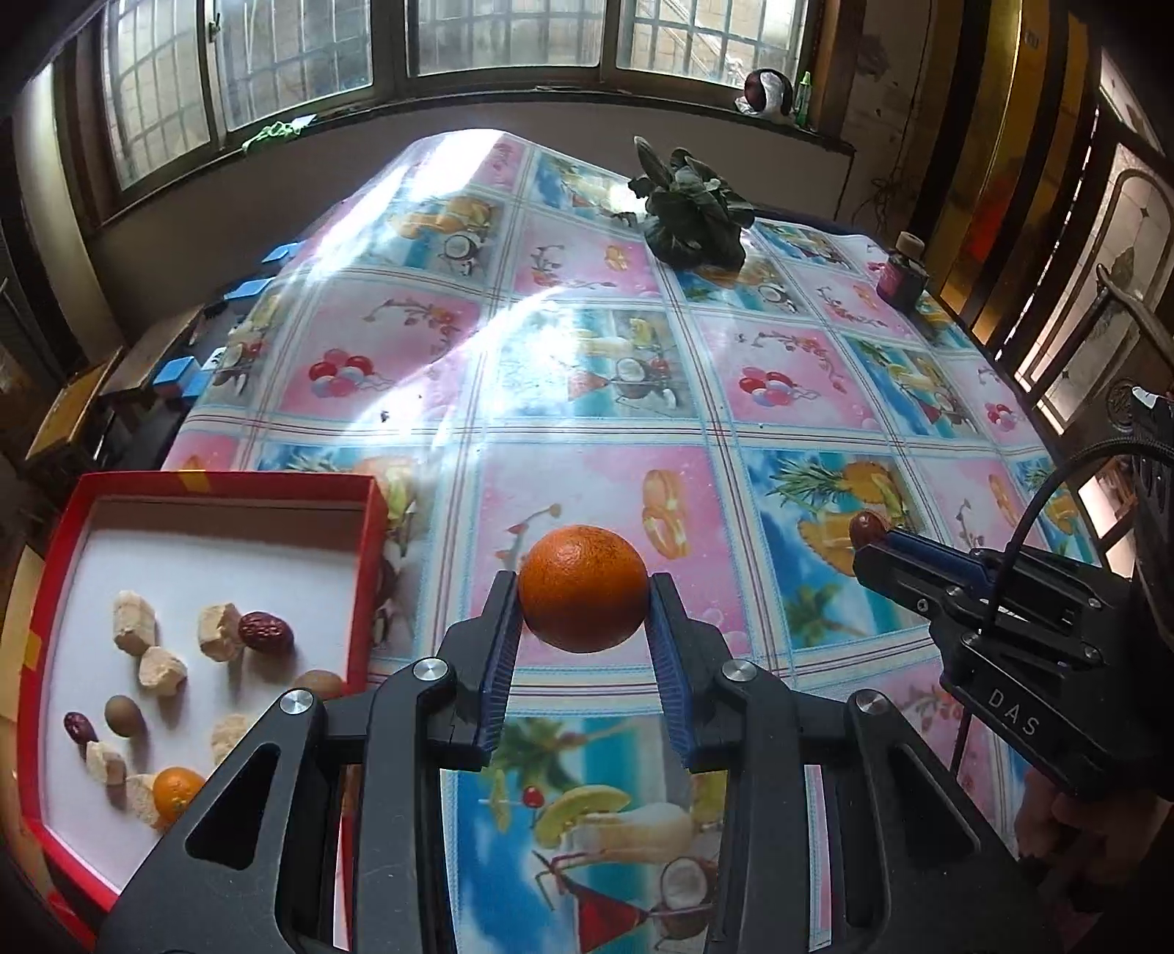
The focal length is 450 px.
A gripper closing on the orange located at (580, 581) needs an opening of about 3.2 centimetres.
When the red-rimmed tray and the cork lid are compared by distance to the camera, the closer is the red-rimmed tray.
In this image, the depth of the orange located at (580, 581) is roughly 10.5 centimetres.
